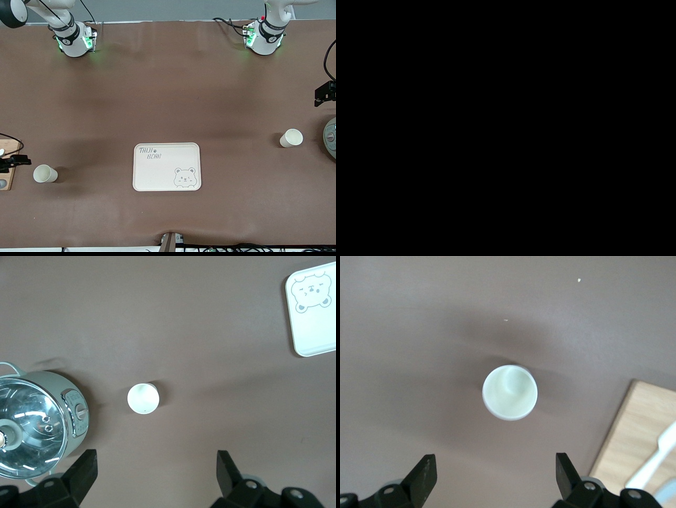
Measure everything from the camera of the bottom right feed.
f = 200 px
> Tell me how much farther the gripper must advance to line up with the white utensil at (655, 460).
Around 6.2 in.
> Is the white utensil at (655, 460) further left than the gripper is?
No.
